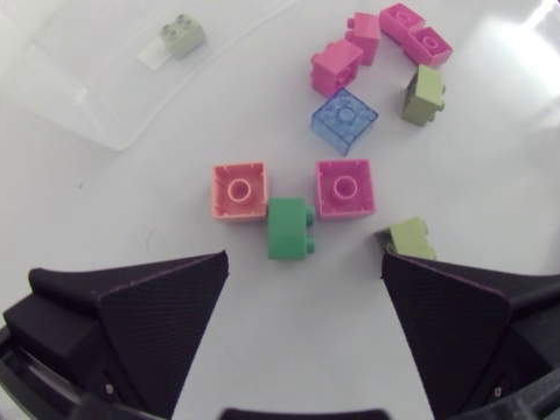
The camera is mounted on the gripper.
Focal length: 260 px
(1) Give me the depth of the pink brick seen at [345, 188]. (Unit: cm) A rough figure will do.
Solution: Its depth is about 15 centimeters.
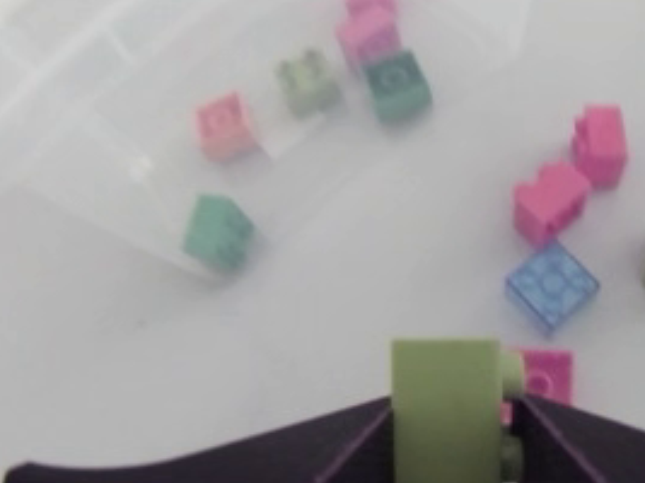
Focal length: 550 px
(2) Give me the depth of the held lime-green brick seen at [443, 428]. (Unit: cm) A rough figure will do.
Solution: Its depth is about 9 centimeters.
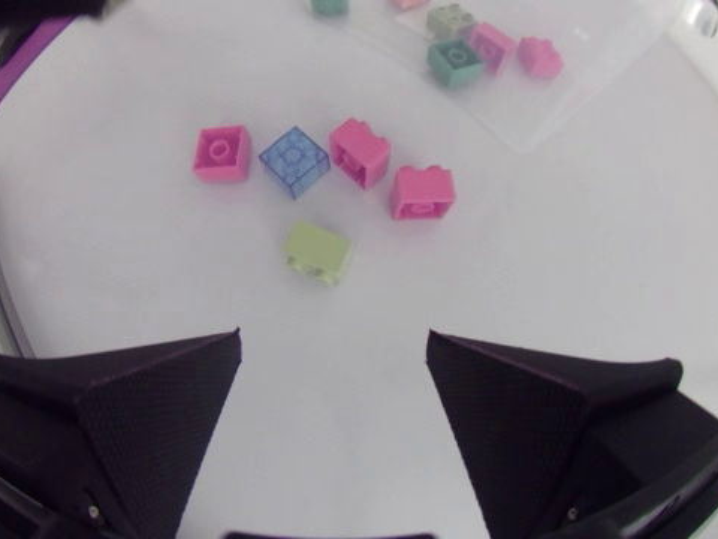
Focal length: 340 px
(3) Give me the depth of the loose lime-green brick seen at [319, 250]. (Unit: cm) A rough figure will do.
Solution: Its depth is about 17 centimeters.
